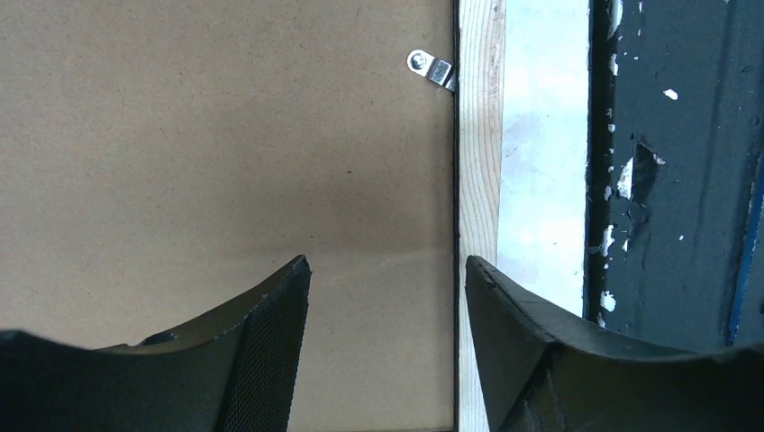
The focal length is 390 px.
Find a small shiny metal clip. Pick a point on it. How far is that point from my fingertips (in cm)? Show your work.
Where the fingertips would meet: at (388, 266), depth ≈ 14.9 cm
Small shiny metal clip: at (428, 67), depth ≈ 14.8 cm
Ahead = object depth - fingertip depth = 14.8 - 14.9 = -0.1 cm
Right of the fingertips ≈ 1.5 cm
Down from the fingertips ≈ -7.6 cm
Straight-line distance = sqrt(ahead^2 + right^2 + down^2) = sqrt((-0.1)^2 + 1.5^2 + (-7.6)^2) = 7.7 cm
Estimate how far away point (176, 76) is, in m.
0.144
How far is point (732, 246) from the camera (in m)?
0.173
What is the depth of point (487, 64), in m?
0.144
